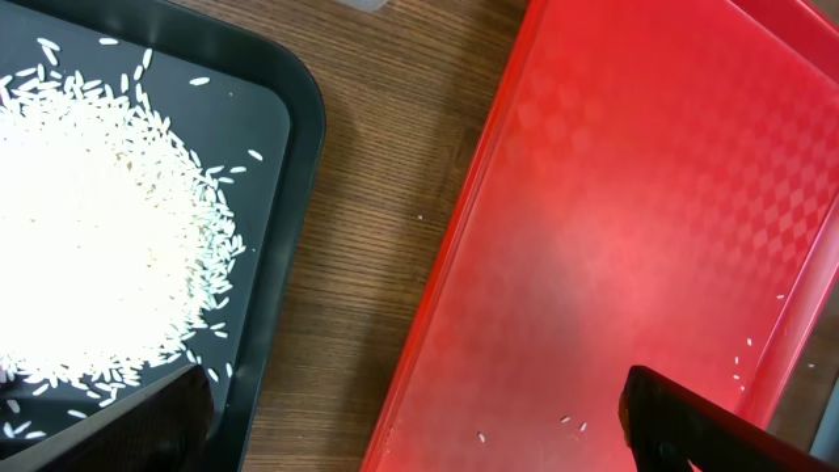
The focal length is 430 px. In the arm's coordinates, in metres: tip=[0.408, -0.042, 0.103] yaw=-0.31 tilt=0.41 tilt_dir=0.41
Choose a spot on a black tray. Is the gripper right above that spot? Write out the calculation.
Black tray: pixel (257, 106)
Spot straight below the gripper: (343, 264)
Error right in the image ≈ -0.035 m
Error up in the image ≈ 0.070 m
Image right, in the arm's axes = (cos(yaw), sin(yaw)) = (cos(-0.31), sin(-0.31)) = (0.952, -0.305)
Image up, in the arm's axes = (-sin(yaw), cos(yaw)) = (0.305, 0.952)
Move = error right × image right + error up × image up = -0.035 × (0.952, -0.305) + 0.070 × (0.305, 0.952) = (-0.012, 0.077) m
New position = tip + move = (0.408, -0.042) + (-0.012, 0.077) = (0.396, 0.035) m
Distance to move = √((-0.012)² + 0.077²) = 0.078 m
Lined up (within 0.02 m)? 0.078 ≥ 0.02, so no
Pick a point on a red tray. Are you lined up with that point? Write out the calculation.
Red tray: pixel (639, 251)
Spot straight below the gripper: (343, 264)
Error right in the image ≈ 0.175 m
Error up in the image ≈ -0.004 m
Image right, in the arm's axes = (cos(yaw), sin(yaw)) = (cos(-0.31), sin(-0.31)) = (0.952, -0.305)
Image up, in the arm's axes = (-sin(yaw), cos(yaw)) = (0.305, 0.952)
Move = error right × image right + error up × image up = 0.175 × (0.952, -0.305) + (-0.004) × (0.305, 0.952) = (0.165, -0.057) m
New position = tip + move = (0.408, -0.042) + (0.165, -0.057) = (0.573, -0.099) m
Distance to move = √(0.165² + (-0.057)²) = 0.175 m
Lined up (within 0.02 m)? 0.175 ≥ 0.02, so no
